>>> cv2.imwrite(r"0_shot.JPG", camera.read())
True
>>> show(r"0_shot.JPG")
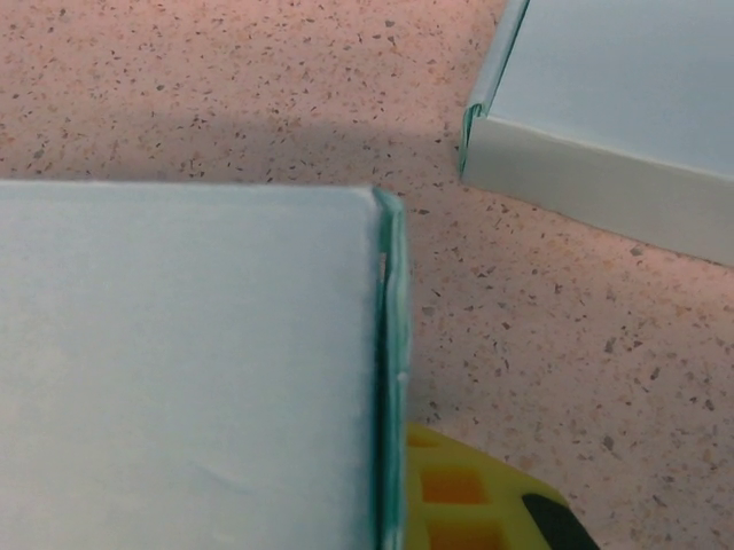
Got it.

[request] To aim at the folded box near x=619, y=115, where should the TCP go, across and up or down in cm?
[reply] right 7.3 cm; up 5.8 cm
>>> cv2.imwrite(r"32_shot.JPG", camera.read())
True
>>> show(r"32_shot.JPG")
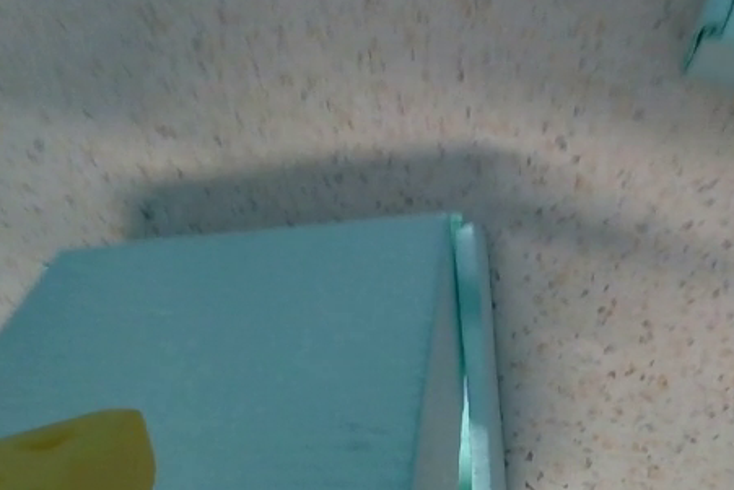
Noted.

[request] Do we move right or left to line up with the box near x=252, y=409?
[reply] left
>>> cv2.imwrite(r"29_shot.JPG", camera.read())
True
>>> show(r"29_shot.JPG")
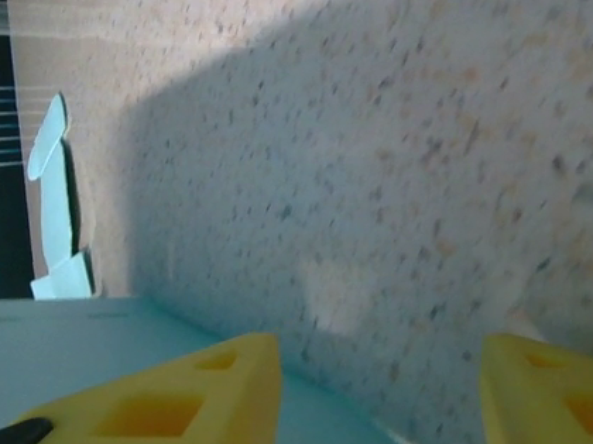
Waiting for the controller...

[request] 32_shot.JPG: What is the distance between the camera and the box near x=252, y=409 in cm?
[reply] 15.2 cm
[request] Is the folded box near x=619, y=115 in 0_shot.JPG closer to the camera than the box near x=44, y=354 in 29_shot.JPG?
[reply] yes
